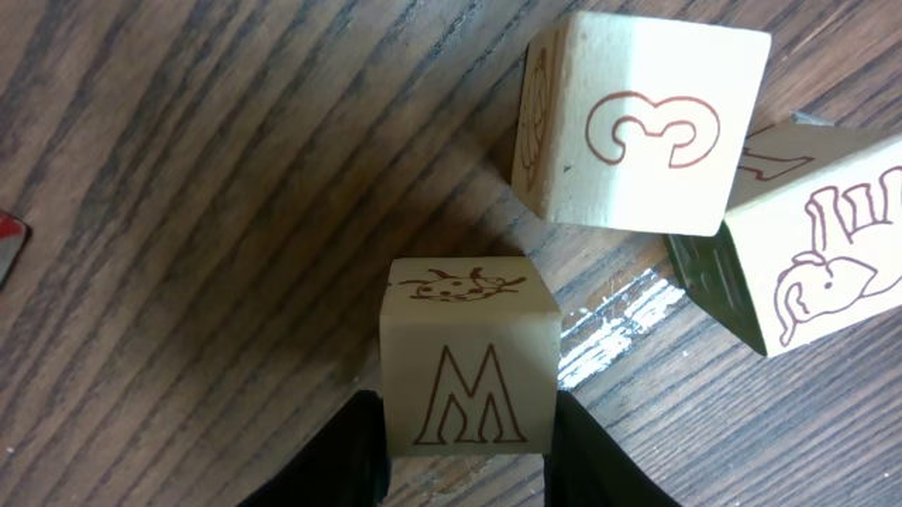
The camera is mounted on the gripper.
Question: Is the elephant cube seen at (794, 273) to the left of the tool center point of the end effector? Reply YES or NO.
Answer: NO

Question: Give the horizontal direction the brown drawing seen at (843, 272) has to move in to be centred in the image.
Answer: left

